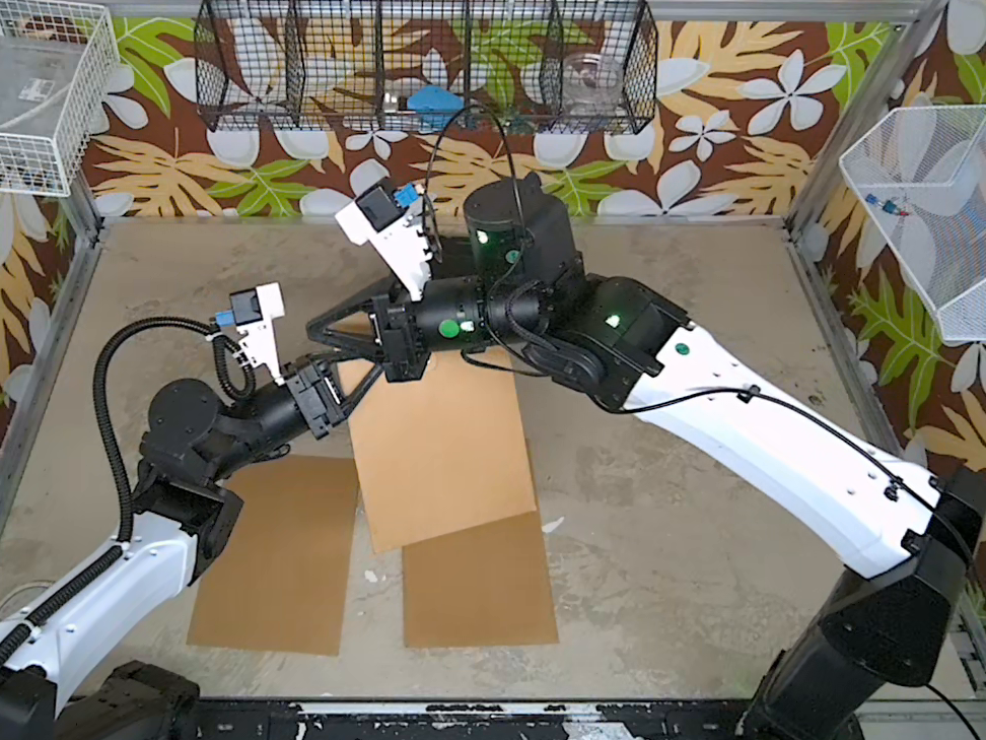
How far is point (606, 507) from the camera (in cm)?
93.0
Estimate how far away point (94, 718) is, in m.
0.566
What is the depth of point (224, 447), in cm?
62.5
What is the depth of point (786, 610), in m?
0.847
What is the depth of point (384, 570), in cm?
87.3
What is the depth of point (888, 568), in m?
0.440
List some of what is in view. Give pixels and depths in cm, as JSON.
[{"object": "black wire basket", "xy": [330, 51], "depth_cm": 101.8}, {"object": "blue item in basket", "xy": [439, 108], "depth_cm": 95.5}]
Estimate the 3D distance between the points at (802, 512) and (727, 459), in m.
0.052
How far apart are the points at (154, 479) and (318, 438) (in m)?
0.150
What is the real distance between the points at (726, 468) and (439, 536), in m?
0.315
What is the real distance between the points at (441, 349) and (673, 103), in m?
0.713
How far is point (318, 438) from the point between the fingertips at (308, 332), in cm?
9.7
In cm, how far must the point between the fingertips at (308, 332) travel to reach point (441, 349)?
12.0
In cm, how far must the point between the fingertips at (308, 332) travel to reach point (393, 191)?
14.4
